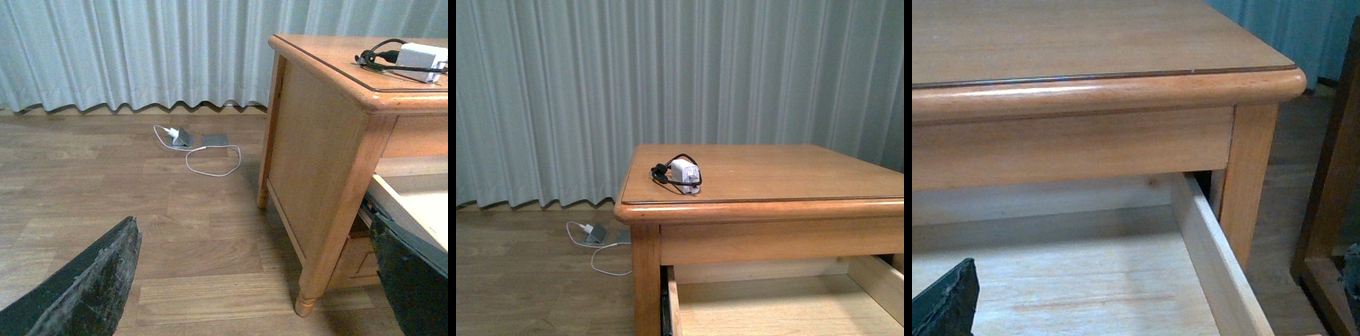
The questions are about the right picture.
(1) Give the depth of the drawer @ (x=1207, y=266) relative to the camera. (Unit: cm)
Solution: 38.9 cm
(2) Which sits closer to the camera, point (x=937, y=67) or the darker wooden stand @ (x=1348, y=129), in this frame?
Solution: point (x=937, y=67)
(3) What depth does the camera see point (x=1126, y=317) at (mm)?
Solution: 383 mm
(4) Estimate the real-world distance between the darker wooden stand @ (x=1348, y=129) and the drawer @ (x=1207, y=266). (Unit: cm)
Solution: 42.6 cm
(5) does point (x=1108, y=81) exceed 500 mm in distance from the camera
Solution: no
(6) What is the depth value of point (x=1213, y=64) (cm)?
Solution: 35.7 cm
